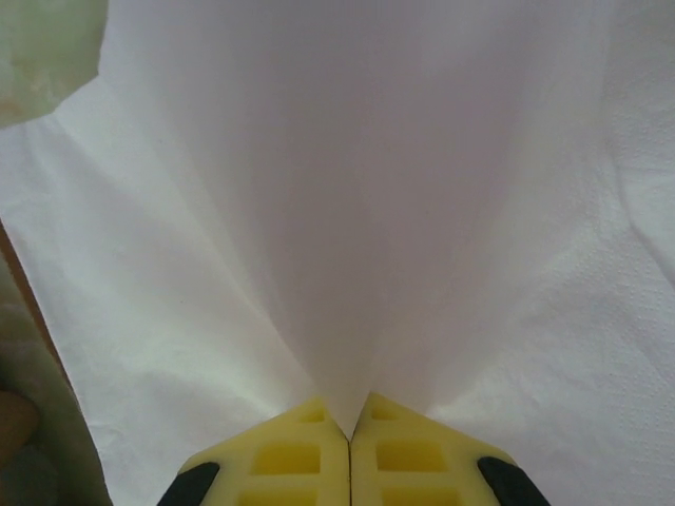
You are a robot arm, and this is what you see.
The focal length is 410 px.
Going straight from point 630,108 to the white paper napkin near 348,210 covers 3.4 in.
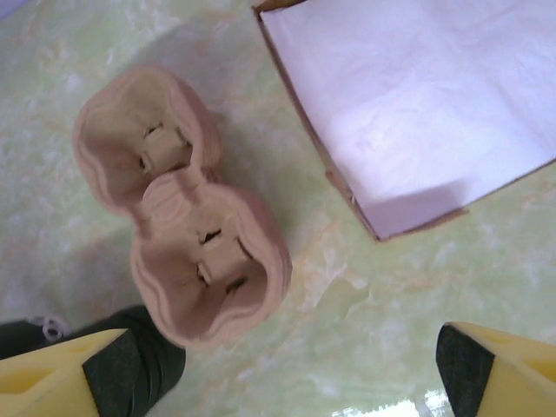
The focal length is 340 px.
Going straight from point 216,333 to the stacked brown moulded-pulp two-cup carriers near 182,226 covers 3.2 in.
